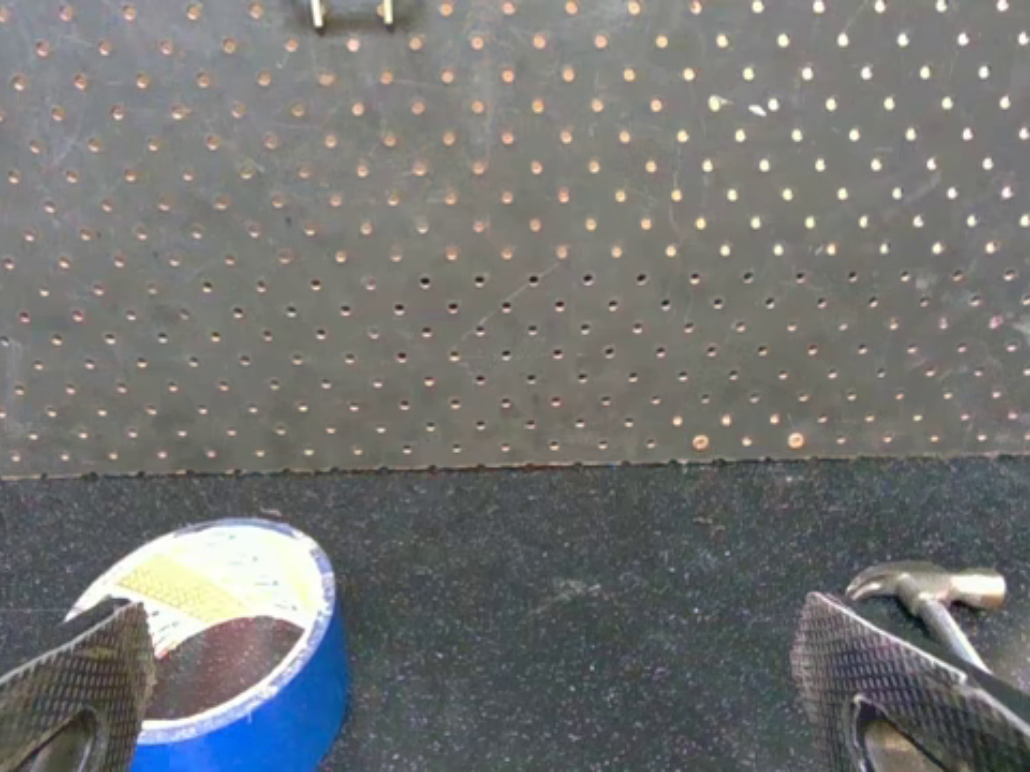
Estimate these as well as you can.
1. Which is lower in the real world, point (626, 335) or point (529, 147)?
point (626, 335)
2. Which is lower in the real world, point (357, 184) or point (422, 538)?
point (422, 538)
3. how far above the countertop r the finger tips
roughly 15.3cm
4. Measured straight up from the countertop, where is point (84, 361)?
roughly 6.5cm
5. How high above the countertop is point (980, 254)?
roughly 11.0cm
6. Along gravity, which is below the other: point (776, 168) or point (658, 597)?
point (658, 597)
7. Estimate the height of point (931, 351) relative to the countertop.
roughly 6.2cm
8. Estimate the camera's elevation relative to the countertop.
roughly 23.1cm
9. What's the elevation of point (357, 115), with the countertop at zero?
roughly 17.6cm
